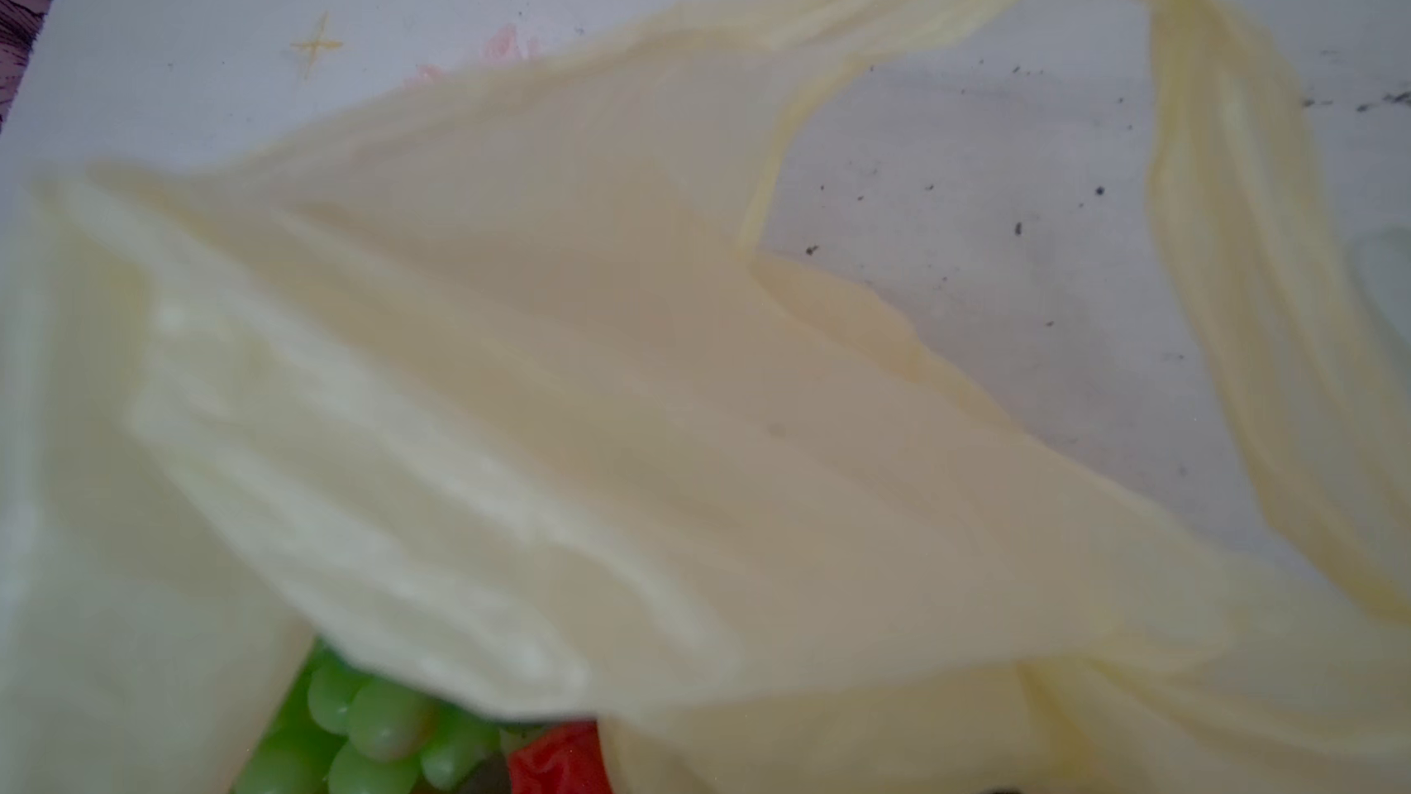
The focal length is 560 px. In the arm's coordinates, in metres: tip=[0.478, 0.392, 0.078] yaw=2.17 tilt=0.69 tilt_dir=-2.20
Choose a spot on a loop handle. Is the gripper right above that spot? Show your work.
Loop handle: at (1223, 289)
Going straight down, the gripper lands at: (782, 707)
Offset right in the image ≈ 0.116 m
Offset up in the image ≈ 0.101 m
Image right, in the arm's axes = (cos(yaw), sin(yaw)) = (cos(2.17), sin(2.17)) = (-0.564, 0.826)
Image up, in the arm's axes = (-sin(yaw), cos(yaw)) = (-0.826, -0.564)
Move = offset right × image right + offset up × image up = 0.116 × (-0.564, 0.826) + 0.101 × (-0.826, -0.564) = (-0.149, 0.039) m
Goal = tip + move = (0.478, 0.392) + (-0.149, 0.039) = (0.329, 0.431) m
Length of the move = √((-0.149)² + 0.039²) = 0.154 m
Lined up (within 0.02 m)? 0.154 ≥ 0.02, so no
